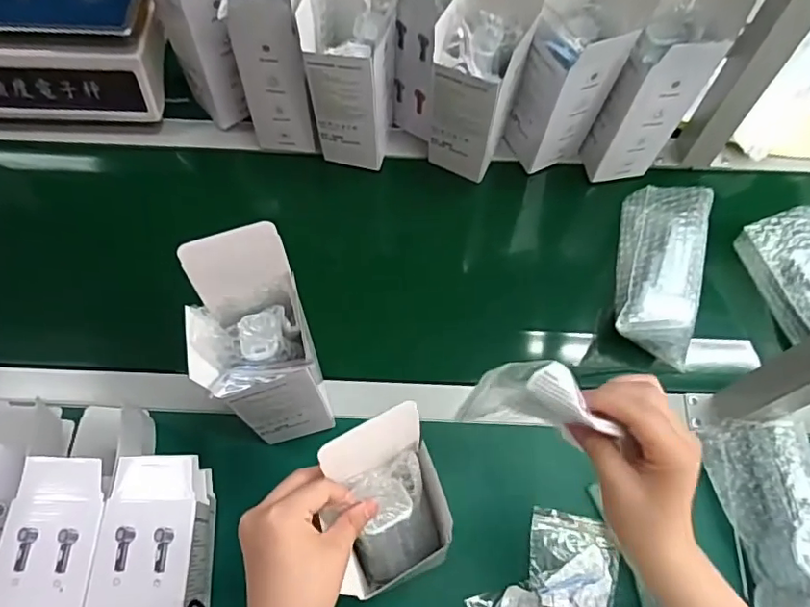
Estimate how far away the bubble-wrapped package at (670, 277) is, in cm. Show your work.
Opposite edges: (694, 186), (671, 368)
Real size ≈ 20.4 cm
Apparent size = √((694 - 671)² + (368 - 186)²) = 183 px
Focal length ≈ 560 px
Depth = focal length × real size / apparent size = 560 × 20.4 / 183 = 62.4 cm
